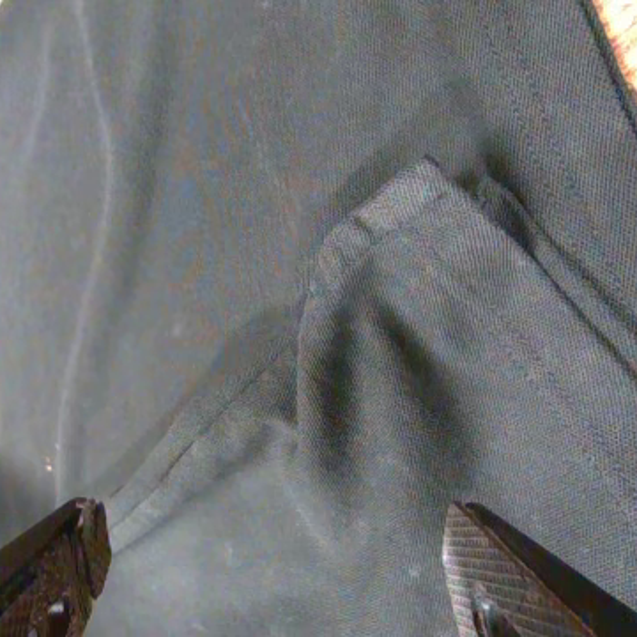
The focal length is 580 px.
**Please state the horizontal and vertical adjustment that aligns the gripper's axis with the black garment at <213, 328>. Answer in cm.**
The in-plane displacement from the gripper axis to the black garment at <213, 328> amounts to 2.4 cm left and 2.1 cm down.

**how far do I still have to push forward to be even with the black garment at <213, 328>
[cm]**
For the fingertips to be even with the black garment at <213, 328>, the arm must advance 12.0 cm.

